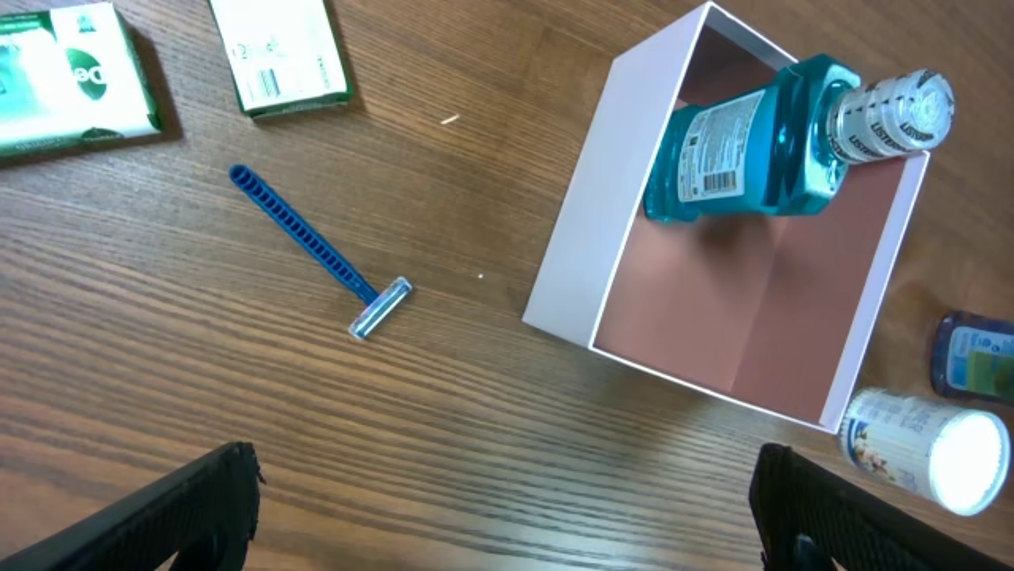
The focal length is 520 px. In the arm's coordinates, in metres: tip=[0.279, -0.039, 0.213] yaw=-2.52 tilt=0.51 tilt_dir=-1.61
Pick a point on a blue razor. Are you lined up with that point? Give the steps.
Blue razor: pixel (382, 302)
Going straight down, the gripper lands at: (384, 319)
Error right in the picture ~ -0.003 m
Error up in the picture ~ 0.012 m
Picture right, in the arm's axes = (cos(yaw), sin(yaw)) = (cos(-2.52), sin(-2.52)) = (-0.813, -0.582)
Picture up, in the arm's axes = (-sin(yaw), cos(yaw)) = (0.582, -0.813)
Move = error right * picture right + error up * picture up = -0.003 * (-0.813, -0.582) + 0.012 * (0.582, -0.813) = (0.009, -0.008) m
New position = tip + move = (0.279, -0.039) + (0.009, -0.008) = (0.288, -0.047) m
Distance to move = sqrt(0.009**2 + (-0.008)**2) = 0.012 m
Lined up (within 0.02 m)? 0.012 < 0.02, so yes
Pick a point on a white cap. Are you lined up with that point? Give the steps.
White cap: pixel (892, 116)
Going straight down, the gripper lands at: (384, 319)
Error right in the picture ~ 0.184 m
Error up in the picture ~ 0.097 m
Picture right, in the arm's axes = (cos(yaw), sin(yaw)) = (cos(-2.52), sin(-2.52)) = (-0.813, -0.582)
Picture up, in the arm's axes = (-sin(yaw), cos(yaw)) = (0.582, -0.813)
Move = error right * picture right + error up * picture up = 0.184 * (-0.813, -0.582) + 0.097 * (0.582, -0.813) = (-0.093, -0.186) m
New position = tip + move = (0.279, -0.039) + (-0.093, -0.186) = (0.186, -0.225) m
Distance to move = sqrt((-0.093)**2 + (-0.186)**2) = 0.208 m
Lined up (within 0.02 m)? 0.208 >= 0.02, so no
